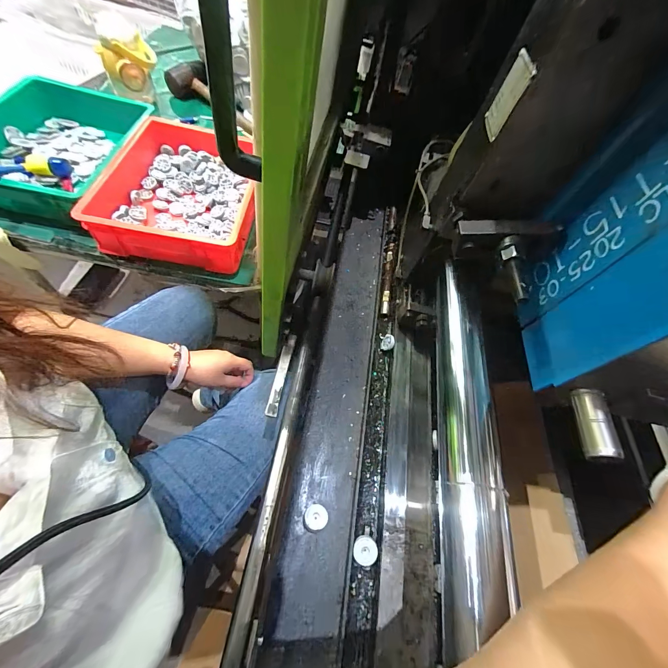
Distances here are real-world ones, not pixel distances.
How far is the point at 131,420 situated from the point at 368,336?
0.422 meters

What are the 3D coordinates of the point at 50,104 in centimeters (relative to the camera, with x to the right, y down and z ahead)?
(-65.4, -52.9, 71.1)

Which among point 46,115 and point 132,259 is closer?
point 132,259

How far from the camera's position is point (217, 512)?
43.9cm

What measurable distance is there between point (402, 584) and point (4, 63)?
1.948m

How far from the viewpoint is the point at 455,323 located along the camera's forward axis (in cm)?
50.2

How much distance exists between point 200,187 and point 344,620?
0.800 meters

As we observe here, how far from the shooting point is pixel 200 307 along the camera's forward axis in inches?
21.06

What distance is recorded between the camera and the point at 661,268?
0.857ft

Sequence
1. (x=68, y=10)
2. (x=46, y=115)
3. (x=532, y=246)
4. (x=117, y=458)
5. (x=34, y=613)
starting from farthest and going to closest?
1. (x=68, y=10)
2. (x=46, y=115)
3. (x=532, y=246)
4. (x=117, y=458)
5. (x=34, y=613)

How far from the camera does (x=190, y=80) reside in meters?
0.877

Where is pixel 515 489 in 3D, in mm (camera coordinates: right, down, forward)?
(405, 348, 687)

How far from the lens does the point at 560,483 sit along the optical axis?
0.652m

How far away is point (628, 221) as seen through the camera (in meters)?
0.302

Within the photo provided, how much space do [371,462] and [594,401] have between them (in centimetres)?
27.8

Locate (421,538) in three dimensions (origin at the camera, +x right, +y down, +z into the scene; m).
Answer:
(0.113, 0.264, 0.397)

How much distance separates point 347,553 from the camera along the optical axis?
1.274ft

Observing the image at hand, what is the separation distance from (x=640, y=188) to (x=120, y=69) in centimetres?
106.6

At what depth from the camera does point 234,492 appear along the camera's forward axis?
17.89 inches

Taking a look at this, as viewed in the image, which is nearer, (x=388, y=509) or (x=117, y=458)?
(x=117, y=458)

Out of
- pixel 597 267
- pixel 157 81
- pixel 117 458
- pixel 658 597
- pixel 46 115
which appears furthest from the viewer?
pixel 157 81

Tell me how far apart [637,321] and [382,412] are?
0.320 meters

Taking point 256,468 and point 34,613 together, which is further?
point 256,468
